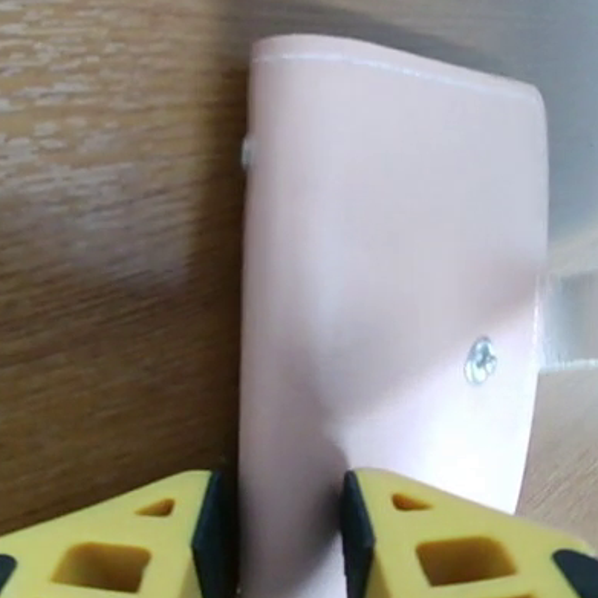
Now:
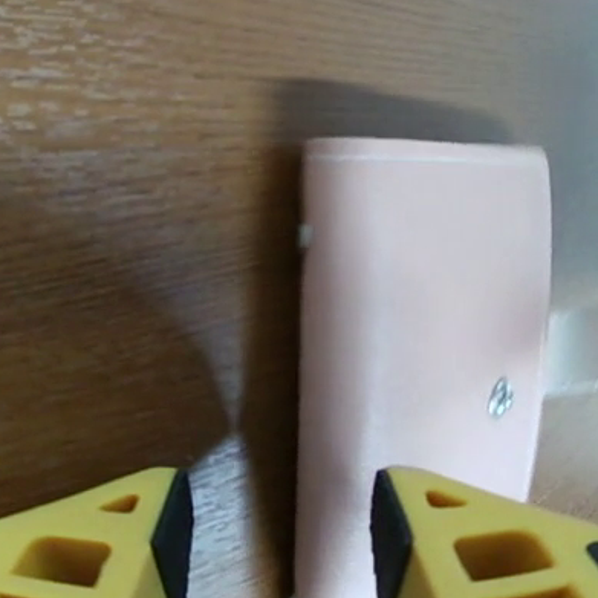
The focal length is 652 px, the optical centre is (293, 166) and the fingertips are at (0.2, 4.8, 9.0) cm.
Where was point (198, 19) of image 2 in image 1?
[223, 15]
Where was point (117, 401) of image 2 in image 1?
[168, 409]
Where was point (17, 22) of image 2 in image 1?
[36, 38]
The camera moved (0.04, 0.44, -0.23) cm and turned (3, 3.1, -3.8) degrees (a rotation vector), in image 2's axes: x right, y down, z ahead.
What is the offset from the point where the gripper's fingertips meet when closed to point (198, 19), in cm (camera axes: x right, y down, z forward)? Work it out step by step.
In image 1: (223, 15)
Lens distortion: small
Without the rotation = (223, 15) rotated by (-3, -3.1, 3.8) degrees = (197, 44)
Disparity in y = 44 - 19 = 25 px
Pixels from centre = 44 - 166 = -122 px
Depth = (focal length · move down - pixels from centre · move ahead) / disparity = (652 · 0.44 - (-122) · (-0.23)) / 25 = (286.88 - 28.06) / 25 = 258.82 / 25 = 10.4 cm
Right of the camera = (x - centre x) · depth / focal length = (198 - 293) · 10.4 / 652 = -1.5 cm
Down from the camera = (y - centre y) · depth / focal length = (19 - 166) · 10.4 / 652 = -2.3 cm
From the fingertips = (right, down, depth) - fingertips = (-1.5, -2.3, 10.4) - (0.2, 4.8, 9.0) = (-1.7, -7.1, 1.4) cm
Between the fingers? no
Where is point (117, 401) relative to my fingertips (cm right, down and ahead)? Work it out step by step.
In image 1: (168, 409)
Lens distortion: small
Without the rotation = (168, 409) rotated by (-3, -3.1, 3.8) degrees = (110, 442)
Disparity in y = 442 - 401 = 41 px
Pixels from centre = 442 - 166 = 276 px
Depth = (focal length · move down - pixels from centre · move ahead) / disparity = (652 · 0.44 - 276 · (-0.23)) / 41 = (286.88 - (-63.48)) / 41 = 350.36 / 41 = 8.5 cm
Right of the camera ≈ -2.5 cm
Down from the camera ≈ 3.3 cm
From the fingertips = (right, down, depth) - fingertips = (-2.5, 3.3, 8.5) - (0.2, 4.8, 9.0) = (-2.7, -1.5, -0.5) cm
Between the fingers? maybe
